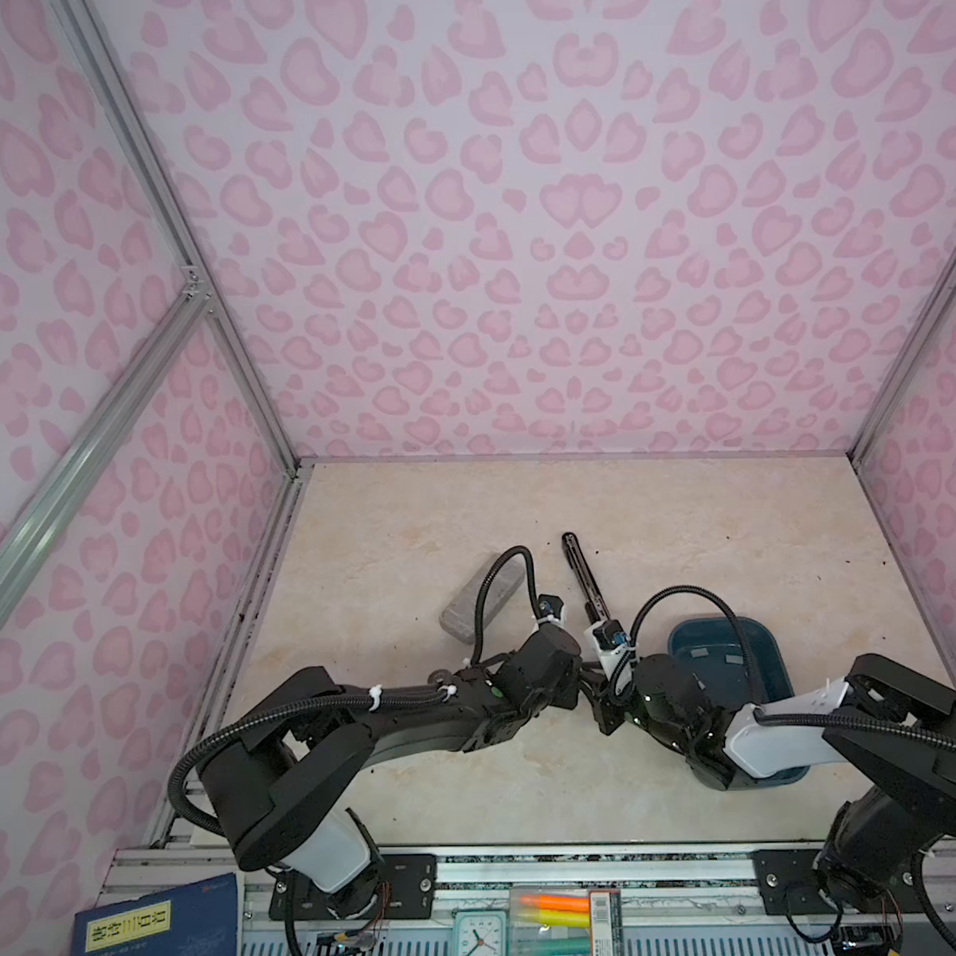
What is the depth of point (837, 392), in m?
1.159
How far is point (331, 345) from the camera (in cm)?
106.7
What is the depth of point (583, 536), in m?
1.119
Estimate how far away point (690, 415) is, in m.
1.196
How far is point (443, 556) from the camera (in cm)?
108.0
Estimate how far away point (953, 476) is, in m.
1.009
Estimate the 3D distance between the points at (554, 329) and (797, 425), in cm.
55.2
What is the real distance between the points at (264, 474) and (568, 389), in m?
0.629
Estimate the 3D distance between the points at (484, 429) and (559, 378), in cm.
19.4
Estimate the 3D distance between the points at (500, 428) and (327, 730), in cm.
80.9
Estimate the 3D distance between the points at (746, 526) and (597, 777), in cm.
54.7
